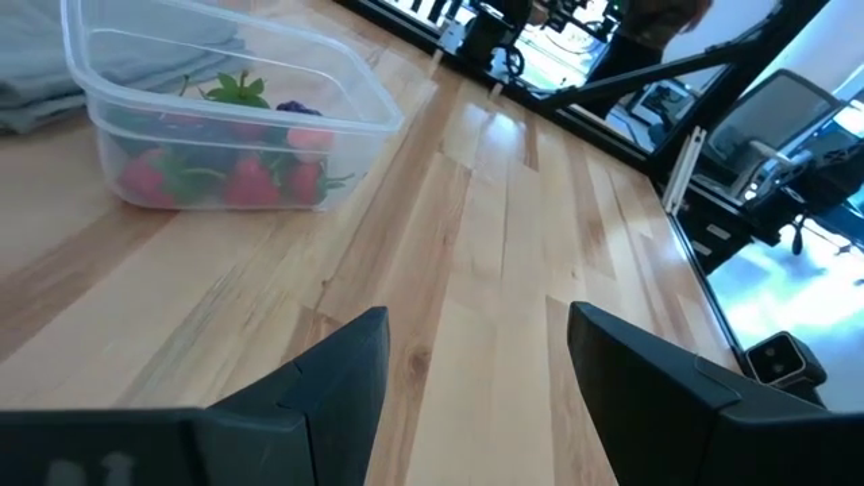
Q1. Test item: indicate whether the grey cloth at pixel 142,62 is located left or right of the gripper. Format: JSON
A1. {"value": "left"}

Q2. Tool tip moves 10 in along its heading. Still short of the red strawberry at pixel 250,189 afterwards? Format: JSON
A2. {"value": false}

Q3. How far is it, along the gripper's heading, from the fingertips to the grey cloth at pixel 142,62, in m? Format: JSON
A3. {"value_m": 0.211}

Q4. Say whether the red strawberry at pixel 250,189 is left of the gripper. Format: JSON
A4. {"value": true}

